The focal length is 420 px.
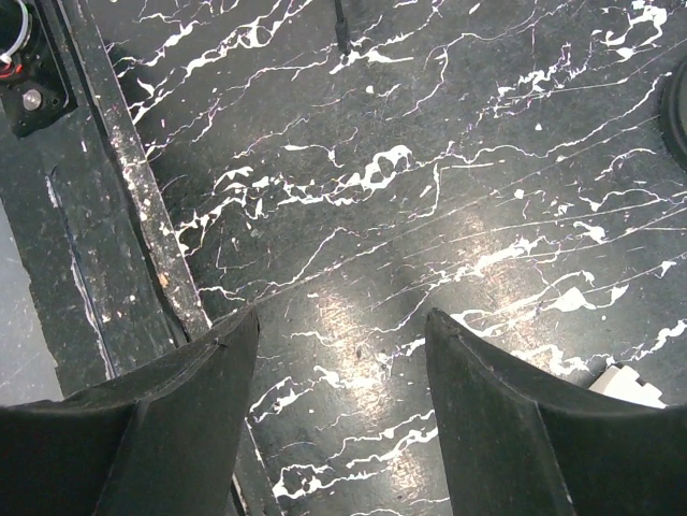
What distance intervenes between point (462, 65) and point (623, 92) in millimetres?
110

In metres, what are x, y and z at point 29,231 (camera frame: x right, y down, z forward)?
(-0.294, -0.029, 0.388)

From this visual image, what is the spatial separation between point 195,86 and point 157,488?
357 millimetres

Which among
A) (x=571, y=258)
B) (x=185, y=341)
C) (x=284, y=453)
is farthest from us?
(x=185, y=341)

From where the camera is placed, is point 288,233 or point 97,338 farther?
point 97,338

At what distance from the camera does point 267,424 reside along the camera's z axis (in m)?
0.325

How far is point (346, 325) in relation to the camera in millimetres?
316

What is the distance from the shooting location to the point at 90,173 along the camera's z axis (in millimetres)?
383

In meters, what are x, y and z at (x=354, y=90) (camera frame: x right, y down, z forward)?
(0.008, -0.133, 0.326)

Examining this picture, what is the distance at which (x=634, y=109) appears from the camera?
281mm

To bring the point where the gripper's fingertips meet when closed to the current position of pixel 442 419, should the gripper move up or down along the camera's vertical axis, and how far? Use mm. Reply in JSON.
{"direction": "down", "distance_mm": 26}

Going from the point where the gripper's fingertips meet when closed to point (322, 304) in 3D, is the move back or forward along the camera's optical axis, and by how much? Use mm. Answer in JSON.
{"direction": "forward", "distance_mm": 172}

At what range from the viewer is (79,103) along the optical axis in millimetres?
391

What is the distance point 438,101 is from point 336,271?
0.147 meters

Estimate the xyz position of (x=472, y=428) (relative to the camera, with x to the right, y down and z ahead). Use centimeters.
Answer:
(2.9, 3.7, 9.4)

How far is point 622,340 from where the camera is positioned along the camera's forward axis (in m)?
0.274

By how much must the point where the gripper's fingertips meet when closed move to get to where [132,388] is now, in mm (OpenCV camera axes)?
(-38, 4, -71)

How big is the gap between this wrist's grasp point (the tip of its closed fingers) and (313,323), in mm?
176

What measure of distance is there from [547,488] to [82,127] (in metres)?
0.456

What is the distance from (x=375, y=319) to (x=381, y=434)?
3.27 inches

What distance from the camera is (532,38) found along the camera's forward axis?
29.9 centimetres

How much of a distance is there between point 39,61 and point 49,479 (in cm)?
47.8

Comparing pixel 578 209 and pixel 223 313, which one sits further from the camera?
pixel 223 313

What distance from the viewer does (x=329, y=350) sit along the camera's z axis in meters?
0.318

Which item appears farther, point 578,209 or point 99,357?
point 99,357

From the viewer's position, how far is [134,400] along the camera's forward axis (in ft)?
0.229

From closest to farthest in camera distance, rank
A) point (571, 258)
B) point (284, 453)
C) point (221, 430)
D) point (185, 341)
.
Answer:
1. point (221, 430)
2. point (571, 258)
3. point (284, 453)
4. point (185, 341)
